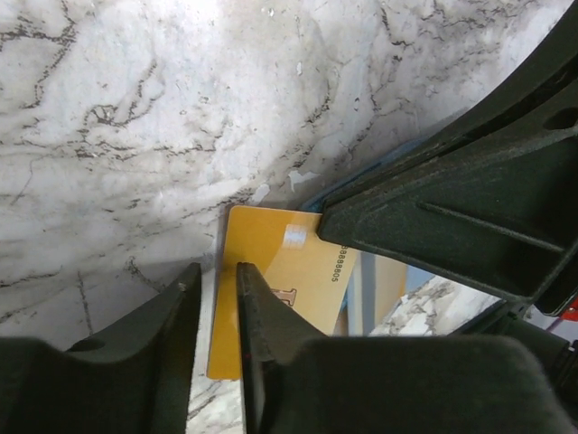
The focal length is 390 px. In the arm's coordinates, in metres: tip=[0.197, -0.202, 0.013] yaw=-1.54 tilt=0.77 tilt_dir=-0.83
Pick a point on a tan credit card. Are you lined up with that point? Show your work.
Tan credit card: at (304, 264)
Spot straight below the gripper: (212, 266)
Gap right in the picture ≈ 0.032 m
Gap up in the picture ≈ -0.001 m
Picture right, in the arm's axes = (cos(yaw), sin(yaw)) = (cos(-1.54), sin(-1.54)) = (0.031, -1.000)
Picture up, in the arm's axes = (-sin(yaw), cos(yaw)) = (1.000, 0.031)
Move = gap right * picture right + gap up * picture up = 0.032 * (0.031, -1.000) + (-0.001) * (1.000, 0.031) = (0.000, -0.032) m
New position = tip + move = (0.197, -0.202) + (0.000, -0.032) = (0.197, -0.234) m
Distance to move = sqrt(0.000^2 + (-0.032)^2) = 0.032 m
Lined up (within 0.02 m)? 0.032 >= 0.02, so no
